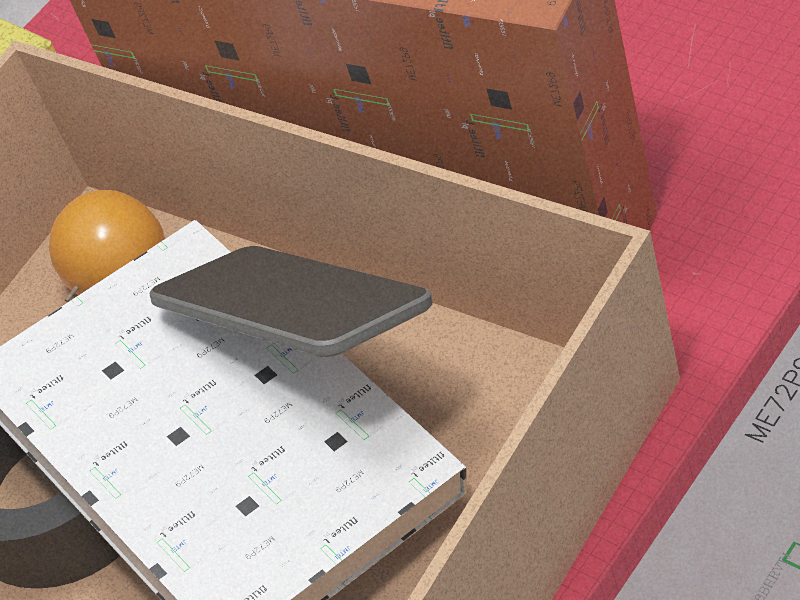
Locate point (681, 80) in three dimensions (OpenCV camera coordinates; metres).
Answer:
(0.163, -0.127, 1.150)

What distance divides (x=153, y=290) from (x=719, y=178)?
0.320 meters

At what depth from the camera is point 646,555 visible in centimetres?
182.9

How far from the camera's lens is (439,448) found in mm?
973

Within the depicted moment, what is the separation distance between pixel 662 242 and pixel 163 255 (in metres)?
0.269

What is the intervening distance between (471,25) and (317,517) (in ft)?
0.801

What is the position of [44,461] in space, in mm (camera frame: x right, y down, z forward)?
(-177, 81, 995)

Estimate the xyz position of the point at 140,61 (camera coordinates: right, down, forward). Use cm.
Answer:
(-14.0, -12.9, 107.8)

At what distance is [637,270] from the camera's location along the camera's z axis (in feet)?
3.057

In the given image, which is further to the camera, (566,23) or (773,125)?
(773,125)

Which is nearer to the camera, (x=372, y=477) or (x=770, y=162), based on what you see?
(x=372, y=477)

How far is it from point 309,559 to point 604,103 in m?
0.266

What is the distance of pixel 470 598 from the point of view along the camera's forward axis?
34.56 inches

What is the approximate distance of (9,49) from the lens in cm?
111.6

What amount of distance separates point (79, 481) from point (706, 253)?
354 millimetres

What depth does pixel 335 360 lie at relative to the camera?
3.311ft

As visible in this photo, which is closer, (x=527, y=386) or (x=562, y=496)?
(x=562, y=496)

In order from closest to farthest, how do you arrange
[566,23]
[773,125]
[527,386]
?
[566,23], [527,386], [773,125]

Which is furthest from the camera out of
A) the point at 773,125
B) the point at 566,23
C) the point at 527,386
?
the point at 773,125

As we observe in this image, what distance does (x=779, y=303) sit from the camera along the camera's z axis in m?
1.038

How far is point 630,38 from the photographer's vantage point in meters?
1.181

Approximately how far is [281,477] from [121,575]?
116mm

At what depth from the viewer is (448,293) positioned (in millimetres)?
1069
